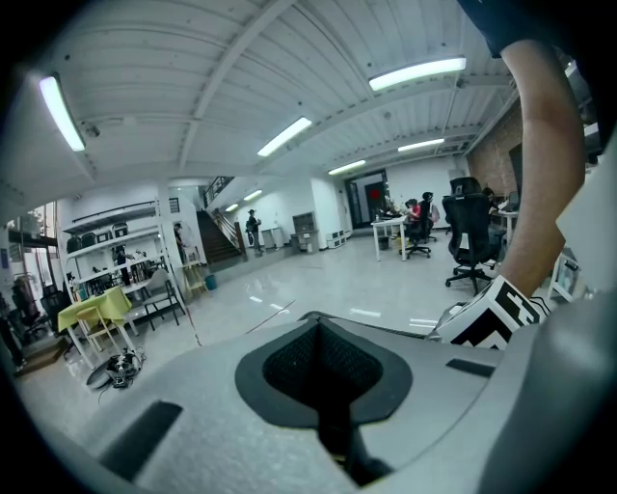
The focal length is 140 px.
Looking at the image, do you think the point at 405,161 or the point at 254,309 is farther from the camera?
the point at 405,161

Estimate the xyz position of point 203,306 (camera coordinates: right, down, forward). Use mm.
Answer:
(-1786, 963, 1940)

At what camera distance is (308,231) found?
4424 mm

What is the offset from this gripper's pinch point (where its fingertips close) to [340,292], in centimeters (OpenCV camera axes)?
(33.7, 54.5, 172.7)

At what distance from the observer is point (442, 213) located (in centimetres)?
397.7

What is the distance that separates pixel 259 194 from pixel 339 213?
317.5 cm

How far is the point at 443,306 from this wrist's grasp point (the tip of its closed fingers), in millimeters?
1648

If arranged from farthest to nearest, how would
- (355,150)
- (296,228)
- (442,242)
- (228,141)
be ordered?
(296,228), (355,150), (442,242), (228,141)

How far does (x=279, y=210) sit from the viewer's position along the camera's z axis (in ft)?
16.20

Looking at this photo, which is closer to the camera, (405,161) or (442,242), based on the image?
(442,242)

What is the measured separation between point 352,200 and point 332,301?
522.2 cm

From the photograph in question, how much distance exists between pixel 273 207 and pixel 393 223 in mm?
4051

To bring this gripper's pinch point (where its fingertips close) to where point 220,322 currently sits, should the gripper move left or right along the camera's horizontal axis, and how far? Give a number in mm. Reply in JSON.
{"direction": "left", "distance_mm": 1157}

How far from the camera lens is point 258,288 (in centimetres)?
240.4

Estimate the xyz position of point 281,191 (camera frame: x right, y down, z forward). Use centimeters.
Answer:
(-108.5, -186.9, 468.0)

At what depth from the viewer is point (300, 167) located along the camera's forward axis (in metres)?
4.12

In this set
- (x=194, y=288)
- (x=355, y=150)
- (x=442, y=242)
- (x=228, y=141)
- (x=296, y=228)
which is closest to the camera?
(x=228, y=141)

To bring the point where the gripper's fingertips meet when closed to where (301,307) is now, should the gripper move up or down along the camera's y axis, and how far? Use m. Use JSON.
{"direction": "down", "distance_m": 0.669}

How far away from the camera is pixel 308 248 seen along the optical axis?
4.40 meters

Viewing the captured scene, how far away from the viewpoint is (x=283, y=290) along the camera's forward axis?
218.2 cm

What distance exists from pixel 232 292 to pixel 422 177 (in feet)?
20.82

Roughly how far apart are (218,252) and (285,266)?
2.94m

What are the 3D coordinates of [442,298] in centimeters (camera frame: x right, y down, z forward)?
(132.4, 53.7, 118.3)

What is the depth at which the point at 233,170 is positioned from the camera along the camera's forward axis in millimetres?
3102

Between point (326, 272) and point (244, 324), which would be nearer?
point (244, 324)

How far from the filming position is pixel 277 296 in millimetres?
2015

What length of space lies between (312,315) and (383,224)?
2.38m
